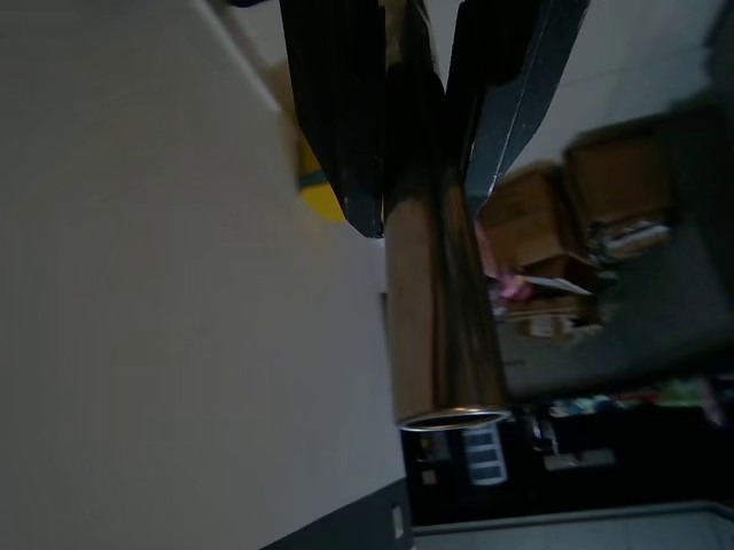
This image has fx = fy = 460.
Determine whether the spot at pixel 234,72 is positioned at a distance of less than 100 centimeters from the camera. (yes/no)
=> Yes.
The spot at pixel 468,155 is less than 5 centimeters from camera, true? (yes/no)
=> No.
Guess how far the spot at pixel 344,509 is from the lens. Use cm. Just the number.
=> 84.6
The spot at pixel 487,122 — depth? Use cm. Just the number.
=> 7.1
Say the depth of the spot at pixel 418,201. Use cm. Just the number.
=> 7.0
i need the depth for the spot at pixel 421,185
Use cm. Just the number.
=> 7.1
